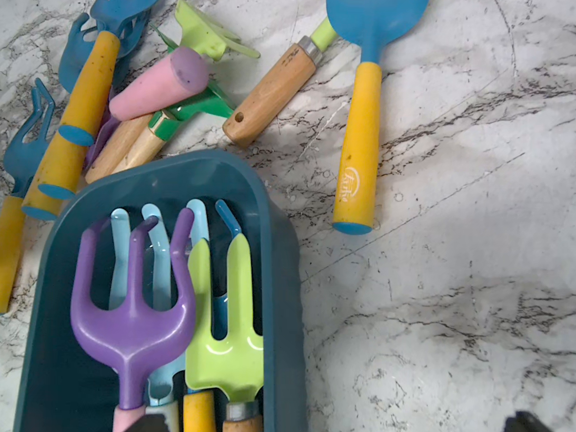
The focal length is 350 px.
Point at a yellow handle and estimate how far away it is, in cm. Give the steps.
Location: (360, 152)
Edge pixels: (351, 233), (370, 62)
Size in pixels = √((370 − 351)² + (233 − 62)²) = 172 px
Actual size ≈ 10.5 cm
Distance from the camera = focal length × actual size / size in pixels = 350 × 10.5 / 172 = 21.4 cm
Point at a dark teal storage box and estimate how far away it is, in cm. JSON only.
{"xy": [69, 391], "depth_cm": 22.5}
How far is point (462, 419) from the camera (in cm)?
18.9
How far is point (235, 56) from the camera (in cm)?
30.9
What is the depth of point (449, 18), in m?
0.247
